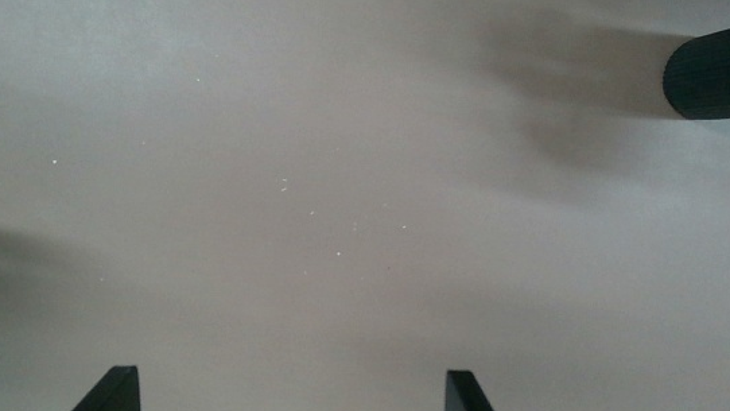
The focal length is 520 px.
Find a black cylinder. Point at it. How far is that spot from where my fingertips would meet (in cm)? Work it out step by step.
Where the fingertips would meet: at (297, 383), depth: about 16.4 cm
Black cylinder: at (713, 73), depth: about 52.0 cm
Ahead = object depth - fingertip depth = 52.0 - 16.4 = 35.6 cm
Right of the fingertips: about 39.4 cm
Down from the fingertips: about -18.1 cm
Distance = sqrt(ahead^2 + right^2 + down^2) = sqrt(35.6^2 + 39.4^2 + (-18.1)^2) = 56.1 cm
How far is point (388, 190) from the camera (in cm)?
61.2
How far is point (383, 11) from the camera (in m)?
0.59
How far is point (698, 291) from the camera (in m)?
0.64
